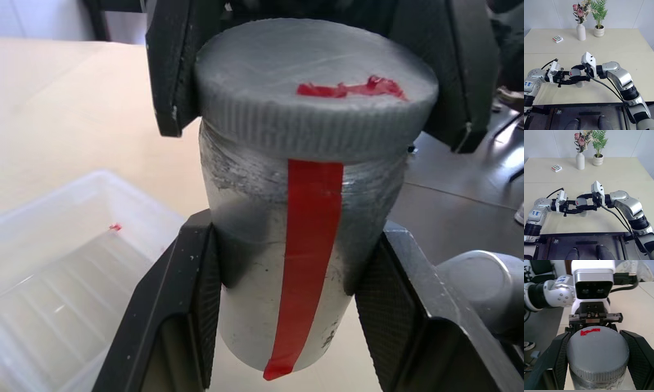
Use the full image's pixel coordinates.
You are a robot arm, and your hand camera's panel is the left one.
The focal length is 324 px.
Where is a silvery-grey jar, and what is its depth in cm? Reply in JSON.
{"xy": [245, 310], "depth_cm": 8.4}
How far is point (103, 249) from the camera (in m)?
0.212
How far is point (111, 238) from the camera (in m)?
0.220
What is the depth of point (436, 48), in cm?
6.2
